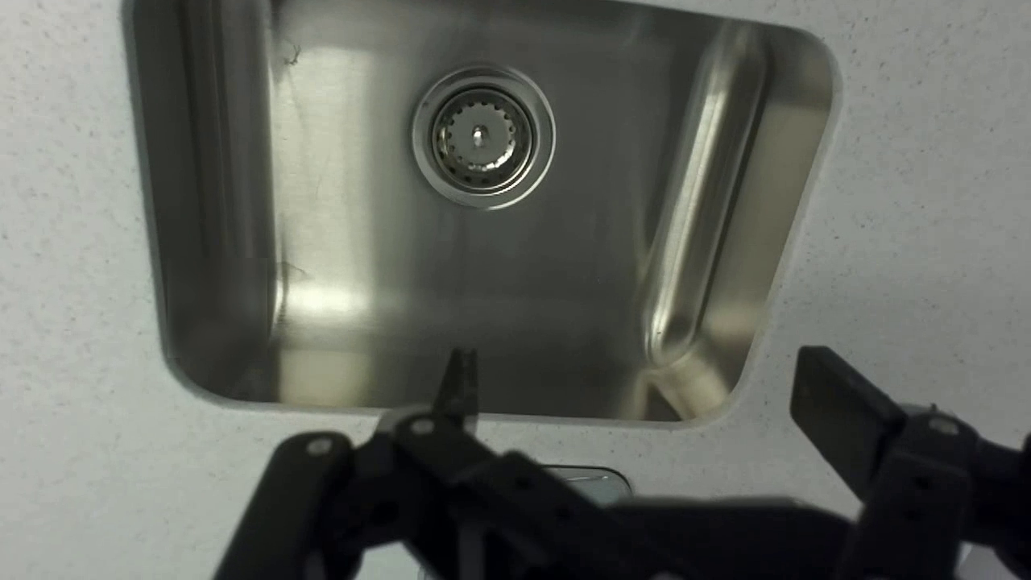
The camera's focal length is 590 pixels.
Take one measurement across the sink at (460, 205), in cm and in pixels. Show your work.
Real size ~ 38.6 cm
Edges: (145, 194), (796, 217)
Size in the image = sqrt((796 - 145)**2 + (217 - 194)**2) = 651 px
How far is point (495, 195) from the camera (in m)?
0.508
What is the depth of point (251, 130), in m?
0.442
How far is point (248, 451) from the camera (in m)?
0.394
